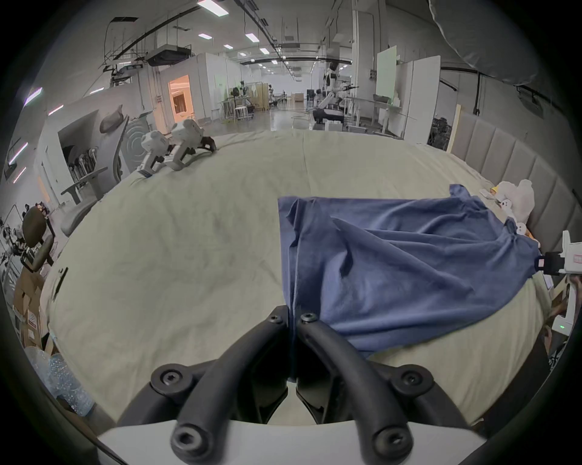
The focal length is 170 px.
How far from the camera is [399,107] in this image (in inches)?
94.53

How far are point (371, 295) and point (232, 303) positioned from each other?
15.5 cm

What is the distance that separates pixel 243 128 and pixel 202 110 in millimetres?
3208

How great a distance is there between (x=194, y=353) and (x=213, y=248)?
0.152 m

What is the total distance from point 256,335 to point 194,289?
0.166m

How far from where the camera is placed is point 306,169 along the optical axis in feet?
1.398

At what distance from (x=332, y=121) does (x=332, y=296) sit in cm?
353.2

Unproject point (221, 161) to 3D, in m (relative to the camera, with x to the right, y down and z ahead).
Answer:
(-0.232, -0.235, 0.506)

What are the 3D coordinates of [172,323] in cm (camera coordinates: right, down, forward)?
(-14.4, 11.1, 15.6)

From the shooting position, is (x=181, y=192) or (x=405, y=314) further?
(x=181, y=192)

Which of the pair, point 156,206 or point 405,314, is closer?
point 405,314

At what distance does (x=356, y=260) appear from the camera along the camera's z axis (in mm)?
193

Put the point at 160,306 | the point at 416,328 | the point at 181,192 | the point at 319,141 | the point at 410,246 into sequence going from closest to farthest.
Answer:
the point at 416,328, the point at 160,306, the point at 410,246, the point at 181,192, the point at 319,141

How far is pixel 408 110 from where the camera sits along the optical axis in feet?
7.164

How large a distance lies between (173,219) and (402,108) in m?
4.078

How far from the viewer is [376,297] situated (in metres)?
0.161

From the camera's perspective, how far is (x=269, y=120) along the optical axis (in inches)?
158.53

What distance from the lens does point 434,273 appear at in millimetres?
163

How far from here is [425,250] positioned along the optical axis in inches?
7.81

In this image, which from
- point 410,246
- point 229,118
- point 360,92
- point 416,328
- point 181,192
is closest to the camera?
point 416,328

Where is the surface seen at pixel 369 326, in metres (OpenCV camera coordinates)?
(0.076, 0.091, 0.139)

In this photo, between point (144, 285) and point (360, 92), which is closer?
point (144, 285)

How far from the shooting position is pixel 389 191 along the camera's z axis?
35.2cm
